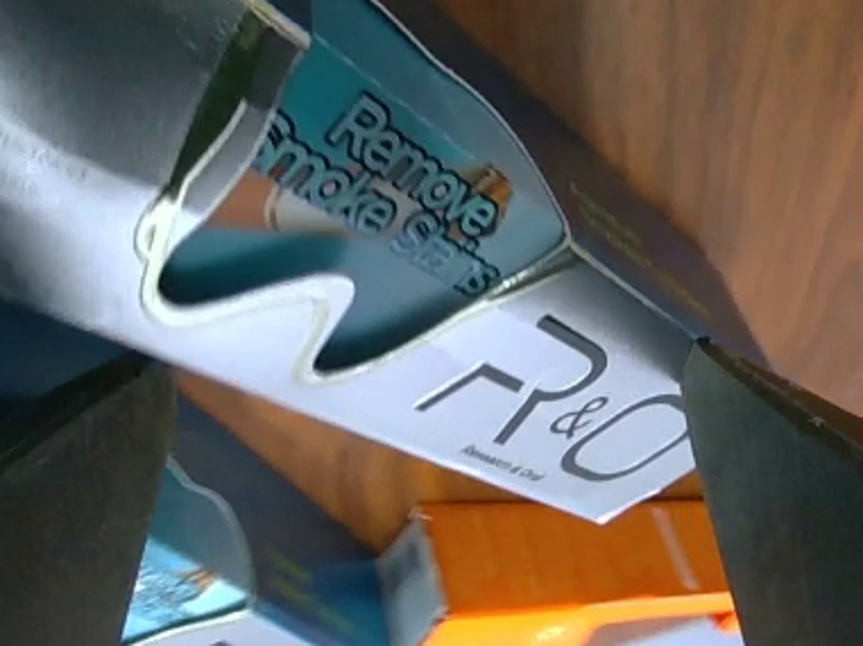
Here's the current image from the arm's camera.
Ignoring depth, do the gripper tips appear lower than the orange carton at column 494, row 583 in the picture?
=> no
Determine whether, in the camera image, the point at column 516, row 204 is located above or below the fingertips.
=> above
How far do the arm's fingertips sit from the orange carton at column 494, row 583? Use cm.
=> 11.6
